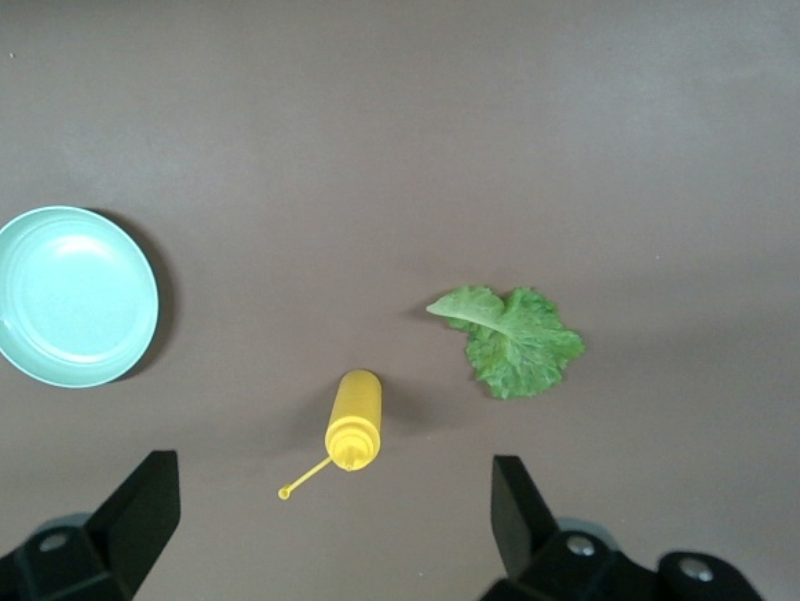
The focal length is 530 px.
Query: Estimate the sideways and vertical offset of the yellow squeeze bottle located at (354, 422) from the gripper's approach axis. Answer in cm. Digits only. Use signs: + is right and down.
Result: [-0.4, 10.1]
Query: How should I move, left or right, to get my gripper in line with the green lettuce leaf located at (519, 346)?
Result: right
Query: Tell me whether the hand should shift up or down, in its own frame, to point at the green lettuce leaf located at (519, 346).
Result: down
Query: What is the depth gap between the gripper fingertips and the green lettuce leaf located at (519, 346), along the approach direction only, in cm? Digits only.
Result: 39.1
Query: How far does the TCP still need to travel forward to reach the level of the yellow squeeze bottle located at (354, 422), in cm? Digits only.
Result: 28.0
